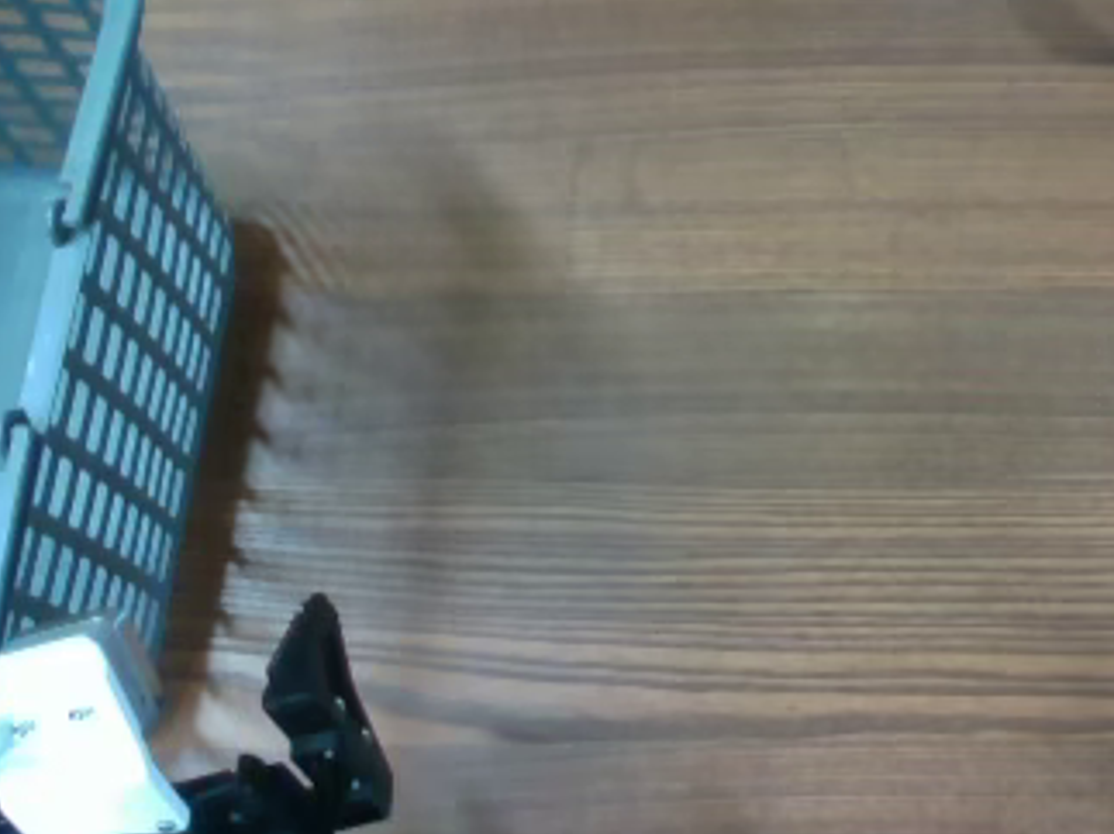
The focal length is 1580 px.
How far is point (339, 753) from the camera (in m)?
0.56
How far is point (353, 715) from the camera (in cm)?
60.0
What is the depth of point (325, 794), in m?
0.57
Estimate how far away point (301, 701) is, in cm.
54.7
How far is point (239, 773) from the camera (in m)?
0.53
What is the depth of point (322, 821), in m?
0.57
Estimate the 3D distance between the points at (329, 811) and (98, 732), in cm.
11.0
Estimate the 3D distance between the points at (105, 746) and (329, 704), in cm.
12.8
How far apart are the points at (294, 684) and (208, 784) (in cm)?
4.3
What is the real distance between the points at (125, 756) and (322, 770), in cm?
6.7
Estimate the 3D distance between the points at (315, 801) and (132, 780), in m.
0.06
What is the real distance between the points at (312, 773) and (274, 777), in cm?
2.6
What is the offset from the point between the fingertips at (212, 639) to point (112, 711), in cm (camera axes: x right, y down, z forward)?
-4.0, 2.9, 0.0
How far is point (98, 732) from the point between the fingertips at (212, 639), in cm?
5.5
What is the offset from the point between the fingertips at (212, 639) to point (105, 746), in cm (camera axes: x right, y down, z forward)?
-3.9, 4.0, -0.9
